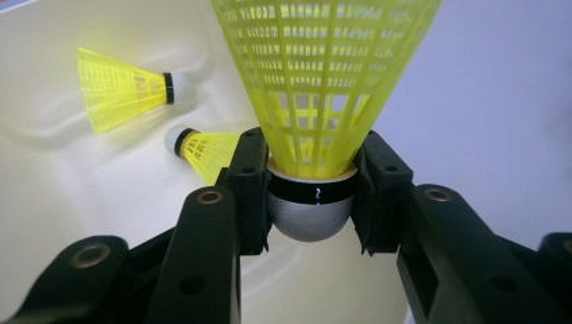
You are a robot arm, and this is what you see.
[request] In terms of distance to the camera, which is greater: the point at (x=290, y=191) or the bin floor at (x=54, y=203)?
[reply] the bin floor at (x=54, y=203)
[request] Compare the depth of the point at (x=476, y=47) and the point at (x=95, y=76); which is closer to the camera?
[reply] the point at (x=95, y=76)
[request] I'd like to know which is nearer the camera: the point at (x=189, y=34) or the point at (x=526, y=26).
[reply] the point at (x=189, y=34)
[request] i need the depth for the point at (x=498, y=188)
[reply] about 29.3 cm
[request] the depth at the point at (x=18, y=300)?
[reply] about 22.2 cm
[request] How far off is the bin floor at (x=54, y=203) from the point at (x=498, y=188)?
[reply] about 40.5 cm
